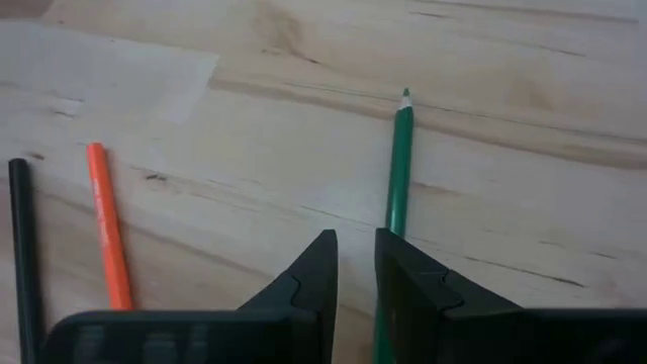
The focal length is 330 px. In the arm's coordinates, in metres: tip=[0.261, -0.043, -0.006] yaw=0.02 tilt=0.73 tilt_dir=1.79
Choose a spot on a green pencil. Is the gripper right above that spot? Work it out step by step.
Green pencil: at (402, 127)
Going straight down, the gripper lands at: (359, 246)
Gap right in the picture: about 0.019 m
Gap up in the picture: about 0.049 m
Picture right, in the arm's axes = (cos(yaw), sin(yaw)) = (cos(0.02), sin(0.02)) = (1.000, 0.020)
Picture up, in the arm's axes = (-sin(yaw), cos(yaw)) = (-0.020, 1.000)
Move = gap right * picture right + gap up * picture up = 0.019 * (1.000, 0.020) + 0.049 * (-0.020, 1.000) = (0.018, 0.049) m
Target = tip + move = (0.261, -0.043) + (0.018, 0.049) = (0.279, 0.006) m
Distance to move = sqrt(0.018^2 + 0.049^2) = 0.052 m
Lined up (within 0.02 m)? 0.052 >= 0.02, so no
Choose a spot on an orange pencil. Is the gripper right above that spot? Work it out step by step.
Orange pencil: at (97, 165)
Going straight down, the gripper lands at: (359, 246)
Gap right in the picture: about -0.124 m
Gap up in the picture: about 0.041 m
Picture right, in the arm's axes = (cos(yaw), sin(yaw)) = (cos(0.02), sin(0.02)) = (1.000, 0.020)
Picture up, in the arm's axes = (-sin(yaw), cos(yaw)) = (-0.020, 1.000)
Move = gap right * picture right + gap up * picture up = -0.124 * (1.000, 0.020) + 0.041 * (-0.020, 1.000) = (-0.125, 0.039) m
Target = tip + move = (0.261, -0.043) + (-0.125, 0.039) = (0.136, -0.004) m
Distance to move = sqrt((-0.125)^2 + 0.039^2) = 0.131 m
Lined up (within 0.02 m)? 0.131 >= 0.02, so no
